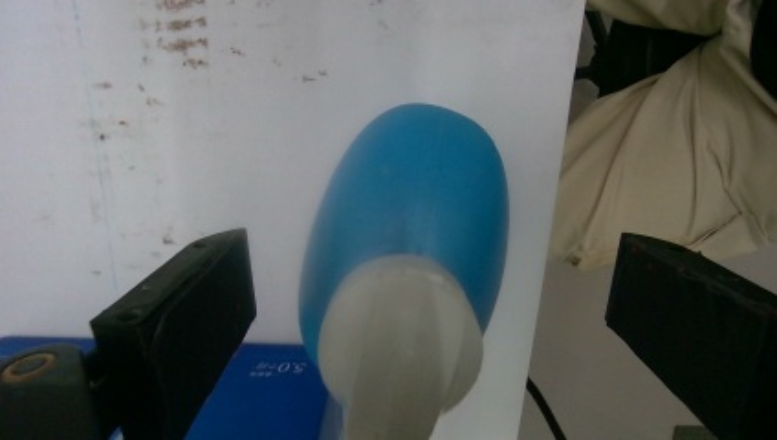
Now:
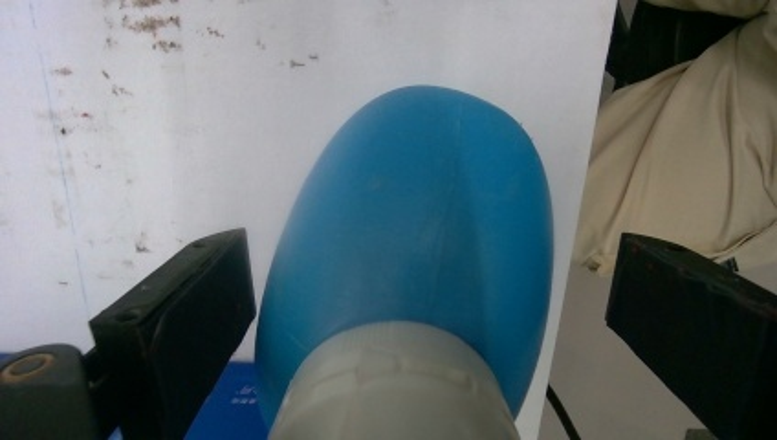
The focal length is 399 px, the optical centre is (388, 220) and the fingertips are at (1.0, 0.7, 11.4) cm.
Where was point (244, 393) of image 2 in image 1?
[260, 368]
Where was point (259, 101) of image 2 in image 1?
[274, 111]
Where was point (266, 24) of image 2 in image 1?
[282, 45]
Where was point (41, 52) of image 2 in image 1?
[85, 68]
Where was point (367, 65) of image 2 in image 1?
[369, 80]
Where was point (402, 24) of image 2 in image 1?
[399, 45]
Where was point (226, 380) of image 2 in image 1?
[243, 358]
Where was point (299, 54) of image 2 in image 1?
[310, 70]
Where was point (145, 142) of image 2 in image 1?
[174, 146]
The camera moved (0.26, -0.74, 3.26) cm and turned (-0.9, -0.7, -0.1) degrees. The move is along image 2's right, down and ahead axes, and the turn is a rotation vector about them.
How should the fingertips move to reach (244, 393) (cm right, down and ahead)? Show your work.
Match in image 1: (260, 368)
Lens distortion: small
With the camera's turn undone = (260, 368) rotated by (0.9, 0.7, 0.1) degrees = (266, 360)
Disparity in y = 360 - 393 = -33 px
Pixels from centre = 360 - 220 = 140 px
Depth = (focal length × move down - pixels from centre × move ahead) / disparity = (399 × (-0.74) - 140 × 3.26) / (-33) = (-295.26 - 456.4) / (-33) = -751.66 / (-33) = 22.8 cm
Right of the camera = (x - centre x) × depth / focal length = (244 - 388) × 22.8 / 399 = -8.2 cm
Down from the camera = (y - centre y) × depth / focal length = (393 - 220) × 22.8 / 399 = 9.9 cm
Offset = (right, down, depth) - fingertips = (-8.2, 9.9, 22.8) - (1.0, 0.7, 11.4) = (-9.2, 9.2, 11.4) cm
Between the fingers? no
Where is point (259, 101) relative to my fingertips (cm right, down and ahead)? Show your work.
Match in image 1: (274, 111)
Lens distortion: small
With the camera's turn undone = (274, 111) rotated by (0.9, 0.7, 0.1) degrees = (279, 104)
Disparity in x = 279 - 259 = 20 px
Pixels from centre = 279 - 388 = -109 px
Depth = (focal length × move right - pixels from centre × move ahead) / disparity = (399 × 0.26 - (-109) × 3.26) / 20 = (103.74 - (-355.34)) / 20 = 459.08 / 20 = 23.0 cm
Right of the camera = (x - centre x) × depth / focal length = (259 - 388) × 23.0 / 399 = -7.4 cm
Down from the camera = (y - centre y) × depth / focal length = (101 - 220) × 23.0 / 399 = -6.9 cm
Offset = (right, down, depth) - fingertips = (-7.4, -6.9, 23.0) - (1.0, 0.7, 11.4) = (-8.4, -7.6, 11.6) cm
Between the fingers? no
